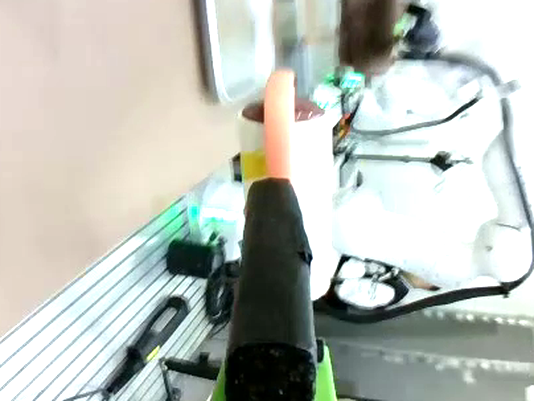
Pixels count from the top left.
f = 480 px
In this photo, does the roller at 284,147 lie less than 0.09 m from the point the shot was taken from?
no

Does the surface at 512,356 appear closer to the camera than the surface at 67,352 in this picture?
no

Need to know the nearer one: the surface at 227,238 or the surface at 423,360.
the surface at 227,238

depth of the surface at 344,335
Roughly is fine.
about 4.0 m

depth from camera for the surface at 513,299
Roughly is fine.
about 3.8 m

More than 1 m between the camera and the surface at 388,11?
no

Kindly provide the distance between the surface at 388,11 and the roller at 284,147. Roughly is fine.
about 0.6 m

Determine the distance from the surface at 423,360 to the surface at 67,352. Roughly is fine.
about 3.5 m

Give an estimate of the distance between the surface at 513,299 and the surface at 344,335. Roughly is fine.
about 1.6 m

